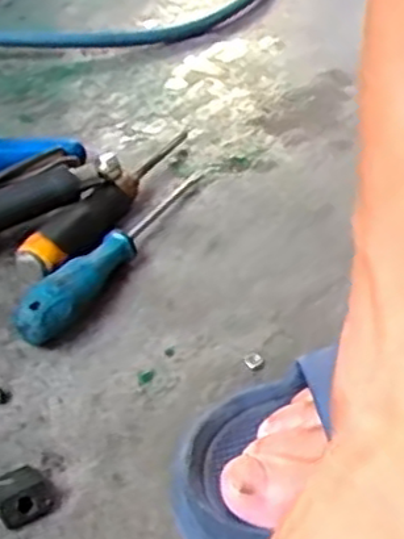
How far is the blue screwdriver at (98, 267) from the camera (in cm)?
50.7
